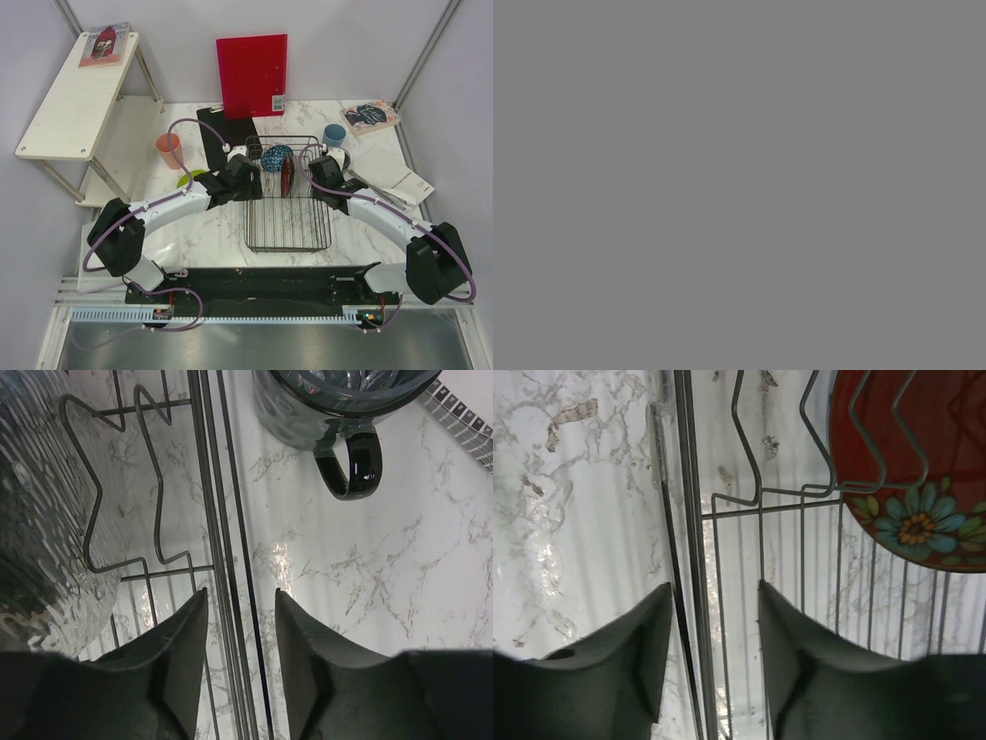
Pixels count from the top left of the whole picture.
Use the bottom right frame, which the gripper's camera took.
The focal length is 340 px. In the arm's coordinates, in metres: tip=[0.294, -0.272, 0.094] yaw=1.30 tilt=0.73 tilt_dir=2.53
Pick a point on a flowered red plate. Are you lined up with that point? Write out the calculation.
Flowered red plate: pixel (952, 429)
Spot straight below the gripper: (681, 555)
Offset right in the picture: about 0.115 m
Offset up in the picture: about 0.072 m
Picture right, in the arm's axes = (cos(yaw), sin(yaw)) = (cos(1.30), sin(1.30)) = (0.267, 0.964)
Picture up, in the arm's axes = (-sin(yaw), cos(yaw)) = (-0.964, 0.267)
Move = offset right * picture right + offset up * picture up = 0.115 * (0.267, 0.964) + 0.072 * (-0.964, 0.267) = (-0.039, 0.130) m
Target = tip + move = (0.294, -0.272) + (-0.039, 0.130) = (0.255, -0.142) m
Length of the move = sqrt((-0.039)^2 + 0.130^2) = 0.136 m
Lined up (within 0.02 m)? 0.136 >= 0.02, so no
